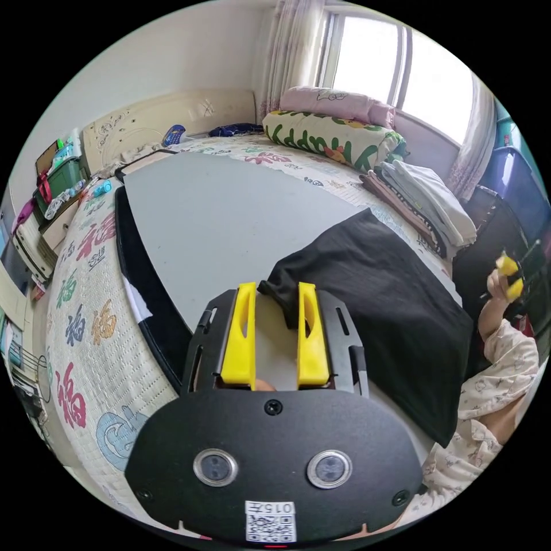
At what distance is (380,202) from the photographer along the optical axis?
3.830 feet

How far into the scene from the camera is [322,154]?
1.81 meters

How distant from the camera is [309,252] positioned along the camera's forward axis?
1.682ft

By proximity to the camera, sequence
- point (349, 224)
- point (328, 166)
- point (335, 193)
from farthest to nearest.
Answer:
1. point (328, 166)
2. point (335, 193)
3. point (349, 224)

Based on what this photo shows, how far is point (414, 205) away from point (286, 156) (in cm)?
144.2

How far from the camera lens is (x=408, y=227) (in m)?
1.02

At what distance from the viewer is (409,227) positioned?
1.03 metres

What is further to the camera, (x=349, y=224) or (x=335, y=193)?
(x=335, y=193)

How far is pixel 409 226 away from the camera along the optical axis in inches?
40.91

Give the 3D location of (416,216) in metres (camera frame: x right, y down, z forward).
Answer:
(1.211, -0.576, 1.019)

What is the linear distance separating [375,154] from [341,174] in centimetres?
60.8

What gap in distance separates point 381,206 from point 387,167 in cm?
48.2

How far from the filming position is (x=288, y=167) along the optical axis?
4.204ft

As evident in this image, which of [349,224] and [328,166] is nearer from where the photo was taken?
[349,224]

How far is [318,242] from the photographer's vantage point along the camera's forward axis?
54.6 centimetres

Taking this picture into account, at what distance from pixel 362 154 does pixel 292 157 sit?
886 millimetres

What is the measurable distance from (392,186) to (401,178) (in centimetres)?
13.2

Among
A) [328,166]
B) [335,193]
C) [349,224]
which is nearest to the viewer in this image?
[349,224]

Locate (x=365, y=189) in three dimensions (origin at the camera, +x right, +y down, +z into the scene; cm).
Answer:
(86.0, -90.0, 127.9)

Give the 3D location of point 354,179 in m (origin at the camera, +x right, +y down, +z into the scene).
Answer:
(0.809, -1.075, 1.383)

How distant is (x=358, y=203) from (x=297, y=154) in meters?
1.28

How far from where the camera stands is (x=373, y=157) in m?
1.38
